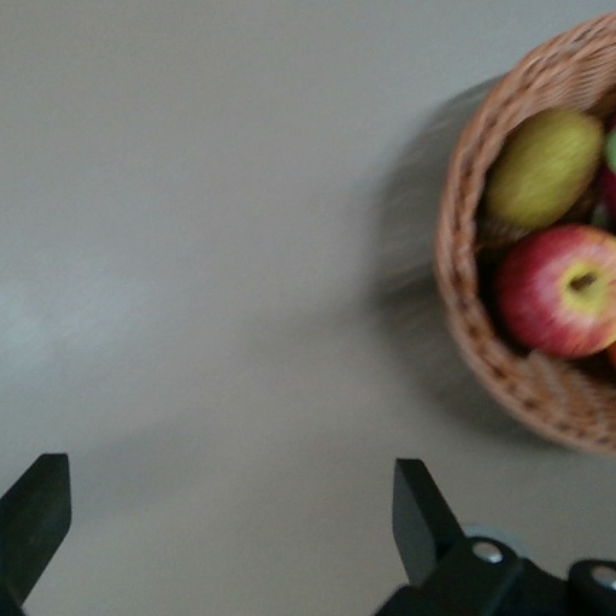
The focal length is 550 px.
In the direction the fingers point, how far is the basket at pixel column 548, row 396 ahead of the jaws?
Answer:
13.4 cm.
Robot, how far forward along the gripper's axis is the apple at pixel column 572, row 290 from your fingertips?
Answer:
13.1 cm.
The gripper must shift which way to line up with the apple at pixel column 572, row 290, left or right?
Answer:
Right.
is the gripper right of the basket at pixel column 548, row 396
Answer:
No.
